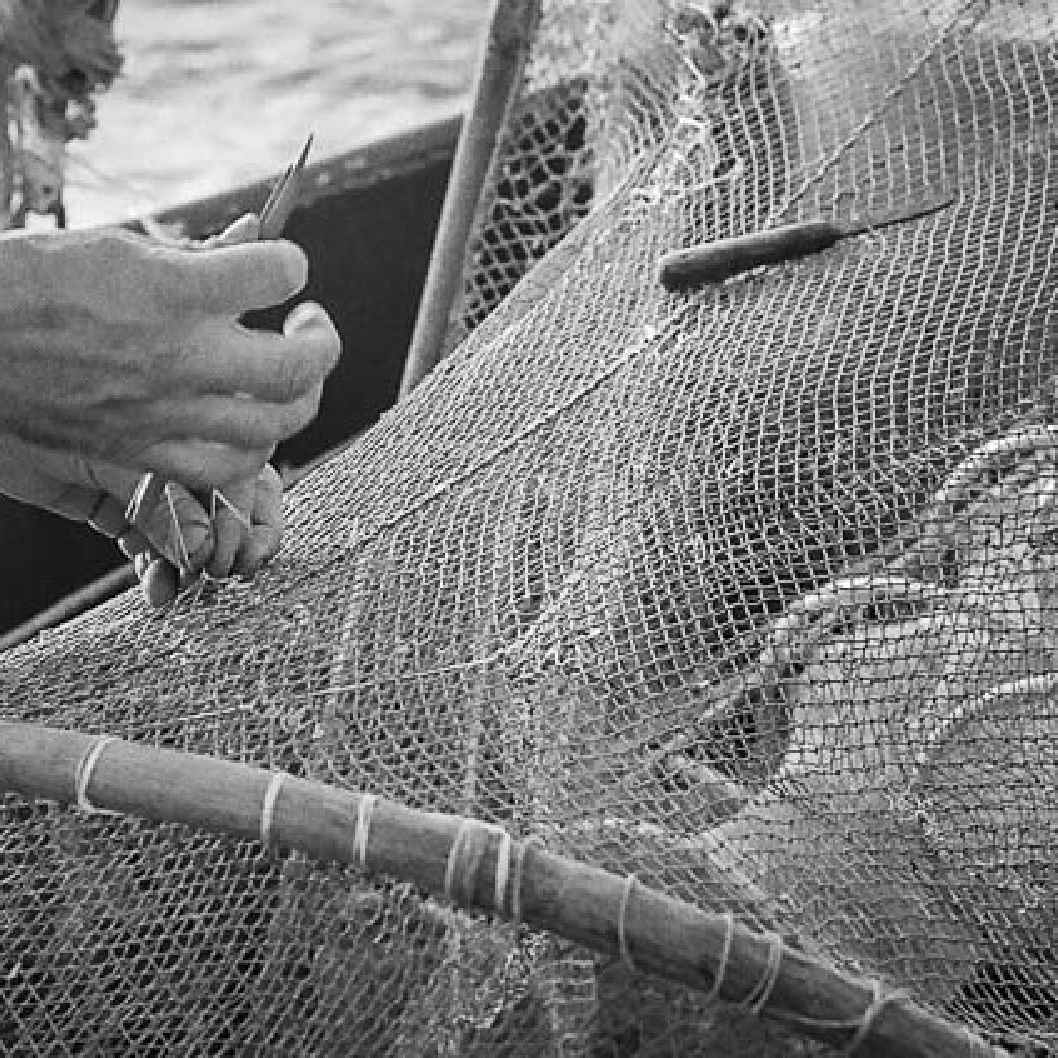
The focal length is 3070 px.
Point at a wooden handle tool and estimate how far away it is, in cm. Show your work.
Position in the image: (771, 246)
Opposite edges: (661, 273), (956, 198)
Size in the image = sqrt((956 - 661)**2 + (273 - 198)**2) = 304 px
Physical size ~ 18.0 cm
Distance from the camera = focal length * physical size / size in the image = 3070 * 18.0 / 304 = 181.8 cm
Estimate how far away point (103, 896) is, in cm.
142.2
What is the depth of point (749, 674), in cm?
157.6
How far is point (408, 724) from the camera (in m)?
1.453
